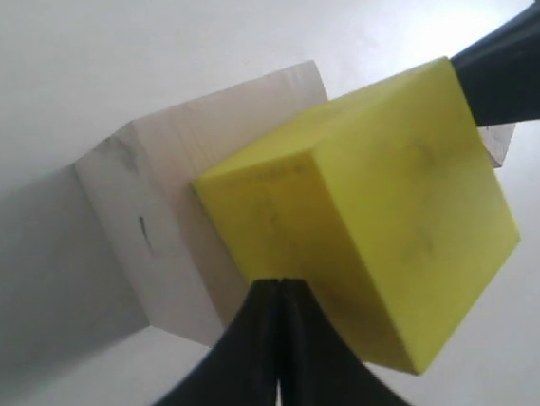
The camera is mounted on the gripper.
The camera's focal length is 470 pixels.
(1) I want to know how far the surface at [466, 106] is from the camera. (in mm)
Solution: 127 millimeters
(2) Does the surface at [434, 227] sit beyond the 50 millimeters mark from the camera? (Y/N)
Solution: Y
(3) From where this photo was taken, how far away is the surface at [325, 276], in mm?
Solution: 110 millimeters
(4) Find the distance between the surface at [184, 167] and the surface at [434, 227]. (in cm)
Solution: 7.6 centimeters
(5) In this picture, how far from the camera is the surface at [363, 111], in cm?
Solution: 10.5 centimeters
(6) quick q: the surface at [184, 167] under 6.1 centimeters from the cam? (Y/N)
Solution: N
